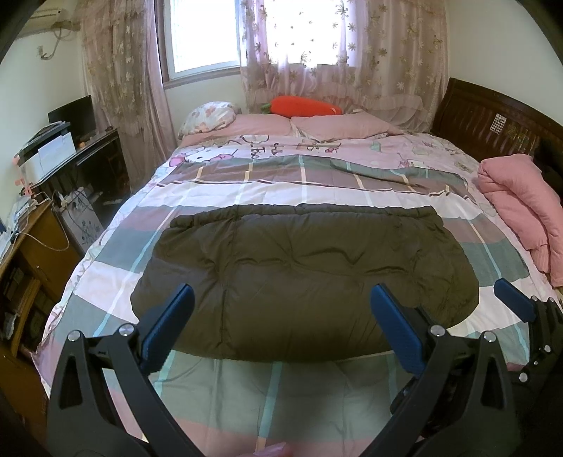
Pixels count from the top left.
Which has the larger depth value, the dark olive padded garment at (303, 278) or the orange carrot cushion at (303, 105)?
The orange carrot cushion.

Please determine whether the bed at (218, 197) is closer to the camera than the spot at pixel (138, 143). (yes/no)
Yes.

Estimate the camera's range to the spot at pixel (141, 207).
About 27.5 in.

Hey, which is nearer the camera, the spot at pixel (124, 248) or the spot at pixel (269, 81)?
The spot at pixel (124, 248).

